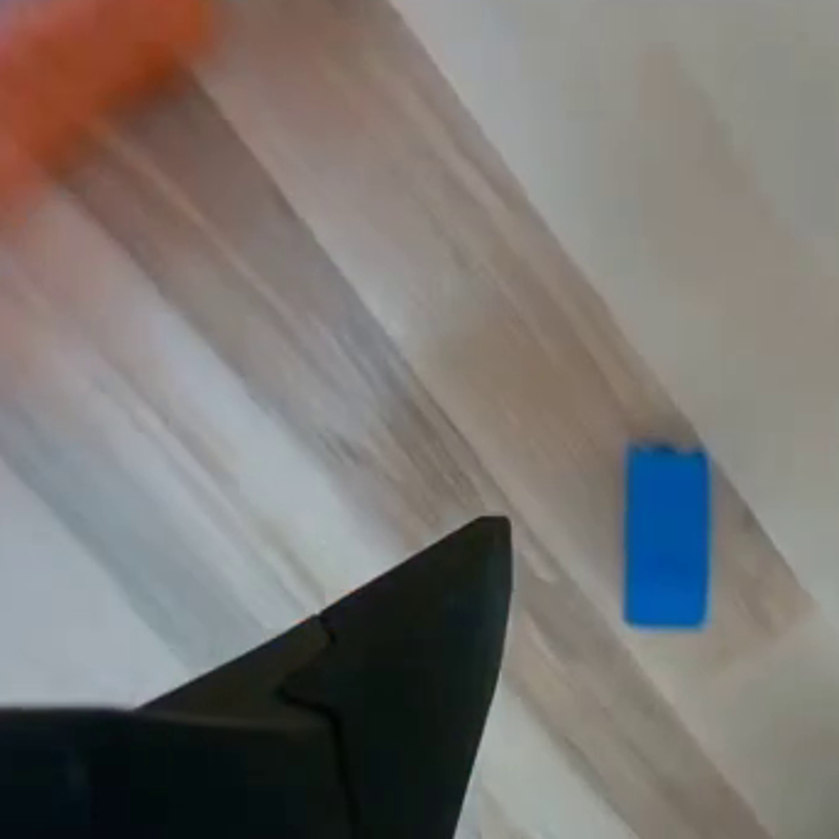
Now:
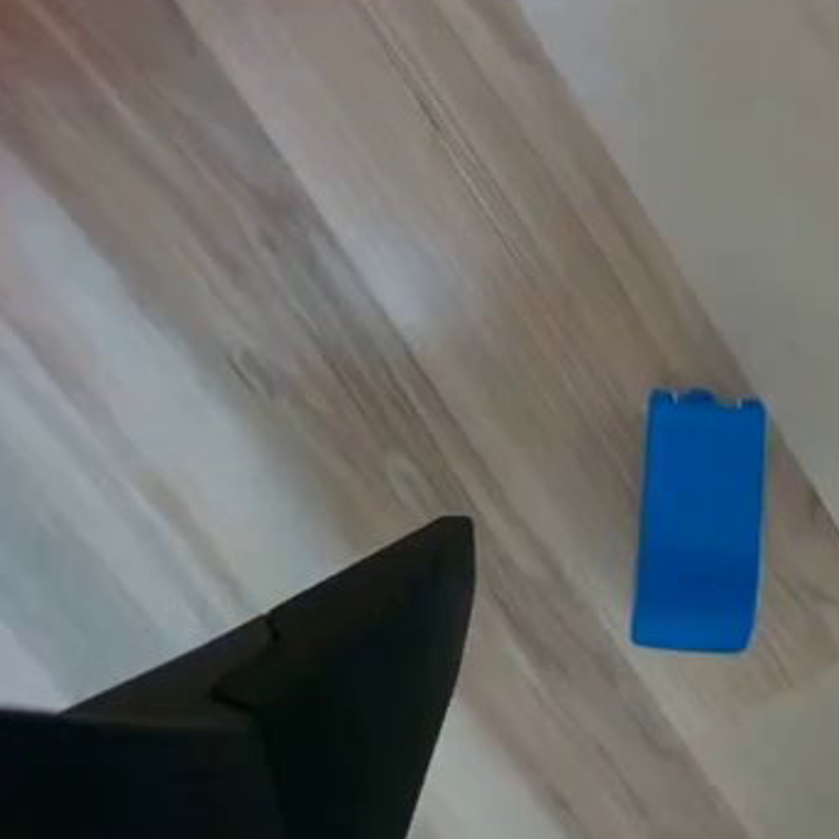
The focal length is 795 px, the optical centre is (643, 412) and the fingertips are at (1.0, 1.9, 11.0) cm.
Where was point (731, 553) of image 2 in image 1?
[690, 558]
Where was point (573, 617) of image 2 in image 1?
[578, 609]
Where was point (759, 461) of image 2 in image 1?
[706, 492]
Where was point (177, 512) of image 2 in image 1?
[285, 551]
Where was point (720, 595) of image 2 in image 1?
[684, 589]
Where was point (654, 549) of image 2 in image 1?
[636, 558]
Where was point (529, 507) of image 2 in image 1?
[543, 531]
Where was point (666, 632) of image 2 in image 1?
[647, 618]
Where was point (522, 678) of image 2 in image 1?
[542, 657]
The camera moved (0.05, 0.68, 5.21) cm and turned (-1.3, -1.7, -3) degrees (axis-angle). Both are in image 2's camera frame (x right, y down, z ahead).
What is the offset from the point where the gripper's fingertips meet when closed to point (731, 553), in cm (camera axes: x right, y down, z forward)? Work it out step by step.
Same point in image 1: (690, 558)
Lens distortion: small
With the camera's turn undone = (690, 558) rotated by (1.3, 1.7, 3) degrees = (706, 543)
Disparity in x = 706 - 731 = -25 px
Pixels from centre = 706 - 643 = 63 px
Depth = (focal length * move right - pixels from centre * move ahead) / disparity = (795 * 0.05 - 63 * 5.21) / (-25) = (39.75 - 328.23) / (-25) = -288.48 / (-25) = 11.5 cm
Right of the camera = (x - centre x) * depth / focal length = (731 - 643) * 11.5 / 795 = 1.3 cm
Down from the camera = (y - centre y) * depth / focal length = (553 - 412) * 11.5 / 795 = 2.0 cm
Offset = (right, down, depth) - fingertips = (1.3, 2.0, 11.5) - (1.0, 1.9, 11.0) = (0.3, 0.1, 0.5) cm
Between the fingers? yes
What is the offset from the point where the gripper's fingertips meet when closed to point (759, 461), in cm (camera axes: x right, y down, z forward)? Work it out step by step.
Same point in image 1: (706, 492)
Lens distortion: small
With the camera's turn undone = (706, 492) rotated by (1.3, 1.7, 3) degrees = (726, 478)
Disparity in x = 726 - 759 = -33 px
Pixels from centre = 726 - 643 = 83 px
Depth = (focal length * move right - pixels from centre * move ahead) / disparity = (795 * 0.05 - 83 * 5.21) / (-33) = (39.75 - 432.43) / (-33) = -392.68 / (-33) = 11.9 cm
Right of the camera = (x - centre x) * depth / focal length = (759 - 643) * 11.9 / 795 = 1.7 cm
Down from the camera = (y - centre y) * depth / focal length = (461 - 412) * 11.9 / 795 = 0.7 cm
Offset = (right, down, depth) - fingertips = (1.7, 0.7, 11.9) - (1.0, 1.9, 11.0) = (0.7, -1.2, 0.9) cm
Between the fingers? maybe
